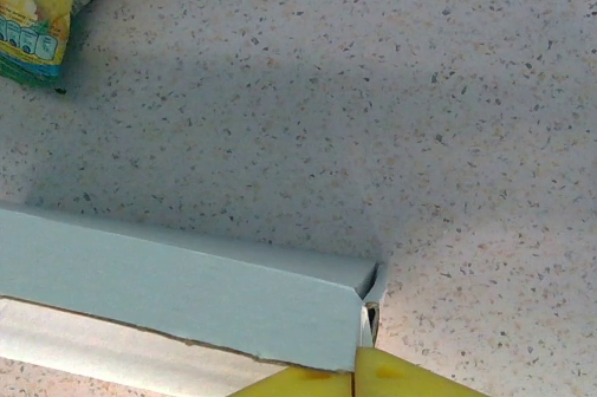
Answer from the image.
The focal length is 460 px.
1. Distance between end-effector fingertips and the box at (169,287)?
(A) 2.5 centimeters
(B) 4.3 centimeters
B
